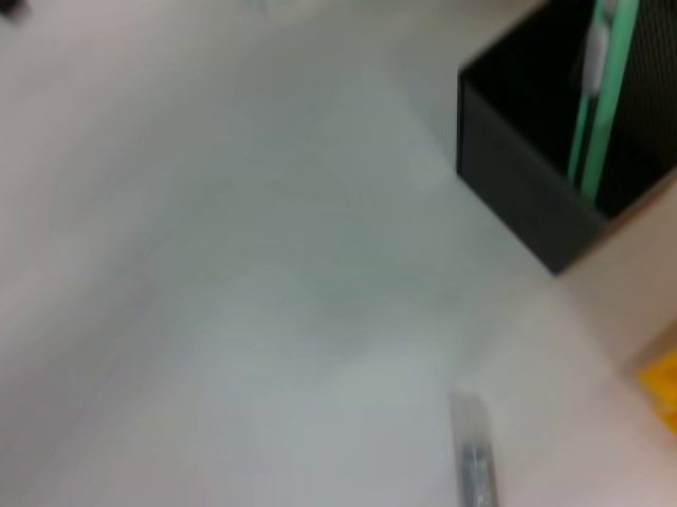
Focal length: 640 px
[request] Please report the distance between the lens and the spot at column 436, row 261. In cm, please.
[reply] 32.6 centimeters
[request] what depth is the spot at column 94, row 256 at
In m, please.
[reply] 0.358 meters
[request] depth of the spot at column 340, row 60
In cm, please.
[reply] 36.7 centimeters
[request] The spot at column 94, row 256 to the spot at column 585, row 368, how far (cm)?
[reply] 26.3 centimeters
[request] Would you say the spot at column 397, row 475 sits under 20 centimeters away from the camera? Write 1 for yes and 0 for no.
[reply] 0
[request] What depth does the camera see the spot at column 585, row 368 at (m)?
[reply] 0.302 meters
